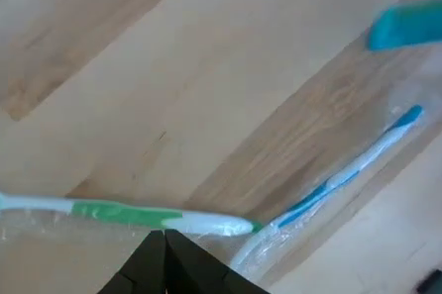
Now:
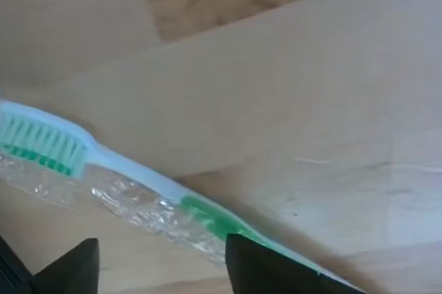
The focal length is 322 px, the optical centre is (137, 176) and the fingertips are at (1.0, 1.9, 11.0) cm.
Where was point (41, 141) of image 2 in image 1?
out of view
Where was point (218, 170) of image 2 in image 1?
[86, 179]
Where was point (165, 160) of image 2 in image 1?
[51, 186]
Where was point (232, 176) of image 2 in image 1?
[96, 179]
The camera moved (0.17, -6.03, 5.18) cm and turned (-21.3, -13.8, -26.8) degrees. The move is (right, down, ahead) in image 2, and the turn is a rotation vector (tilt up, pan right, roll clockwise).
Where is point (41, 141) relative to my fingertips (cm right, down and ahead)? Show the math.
In image 1: out of view, so can't triangulate
Depth ≈ 10.3 cm
Right of the camera = (x - centre x) * depth / focal length = (41 - 137) * 10.3 / 322 = -3.1 cm
Down from the camera = (y - centre y) * depth / focal length = (141 - 176) * 10.3 / 322 = -1.1 cm
Offset = (right, down, depth) - fingertips = (-3.1, -1.1, 10.3) - (1.0, 1.9, 11.0) = (-4.1, -3.0, -0.7) cm
Between the fingers? no
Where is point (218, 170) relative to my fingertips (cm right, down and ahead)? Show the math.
In image 1: (86, 179)
Lens distortion: small
Without the rotation = (86, 179) rotated by (21.3, 13.8, 26.8) degrees = (195, 51)
Shift in y = 51 - 170 = -119 px
Pixels from centre = 51 - 176 = -125 px
Depth = (focal length * move down - pixels from centre * move ahead) / shift = (322 * (-6.03) - (-125) * 5.18) / (-119) = (-1941.66 - (-647.5)) / (-119) = -1294.16 / (-119) = 10.9 cm
Right of the camera = (x - centre x) * depth / focal length = (218 - 137) * 10.9 / 322 = 2.7 cm
Down from the camera = (y - centre y) * depth / focal length = (170 - 176) * 10.9 / 322 = -0.2 cm
Offset = (right, down, depth) - fingertips = (2.7, -0.2, 10.9) - (1.0, 1.9, 11.0) = (1.7, -2.1, -0.1) cm
Between the fingers? no
